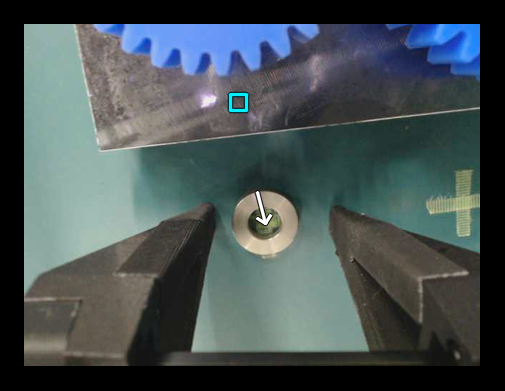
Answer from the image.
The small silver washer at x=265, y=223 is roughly 23 millimeters across.
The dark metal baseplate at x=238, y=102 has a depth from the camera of 134 millimeters.
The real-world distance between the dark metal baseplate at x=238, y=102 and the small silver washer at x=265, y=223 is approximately 51 millimeters.
